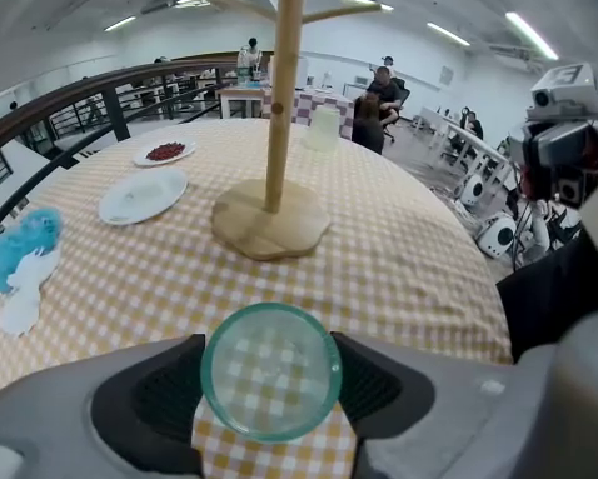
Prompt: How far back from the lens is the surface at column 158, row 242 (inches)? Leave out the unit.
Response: 7.7

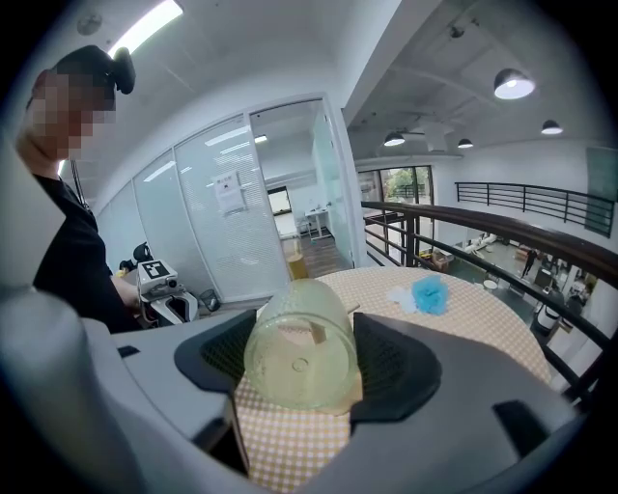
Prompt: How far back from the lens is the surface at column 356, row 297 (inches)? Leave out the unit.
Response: 21.3

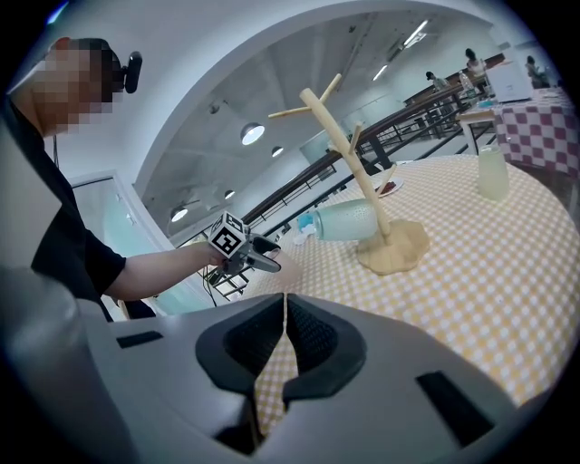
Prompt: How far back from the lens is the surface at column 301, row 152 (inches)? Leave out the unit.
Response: 225.9

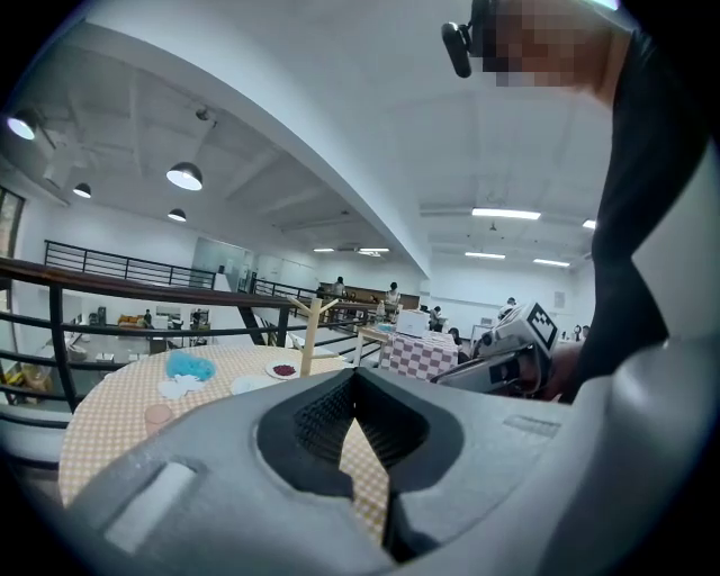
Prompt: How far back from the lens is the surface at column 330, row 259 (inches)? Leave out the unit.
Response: 263.1

